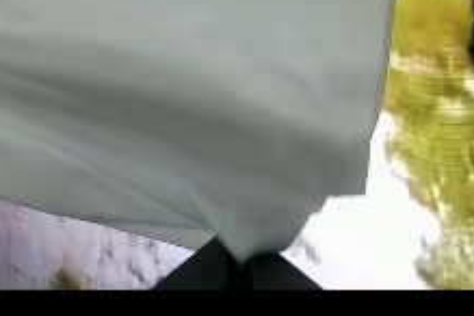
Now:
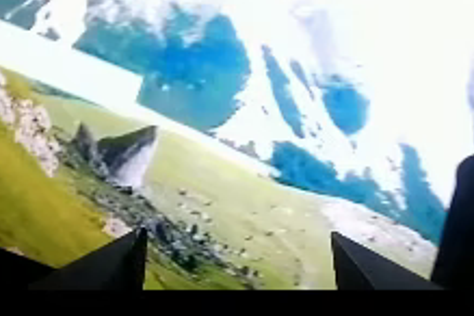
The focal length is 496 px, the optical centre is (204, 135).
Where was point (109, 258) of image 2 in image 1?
on the gripper
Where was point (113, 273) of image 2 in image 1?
on the gripper
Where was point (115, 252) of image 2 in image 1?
on the gripper
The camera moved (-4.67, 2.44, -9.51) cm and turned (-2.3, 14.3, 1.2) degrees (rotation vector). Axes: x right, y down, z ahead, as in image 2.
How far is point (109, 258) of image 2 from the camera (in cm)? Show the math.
In image 1: it moves with the camera, so can't triangulate
Depth ≈ 15.9 cm
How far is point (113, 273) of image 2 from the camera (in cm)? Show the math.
In image 1: it moves with the camera, so can't triangulate
Depth ≈ 15.8 cm
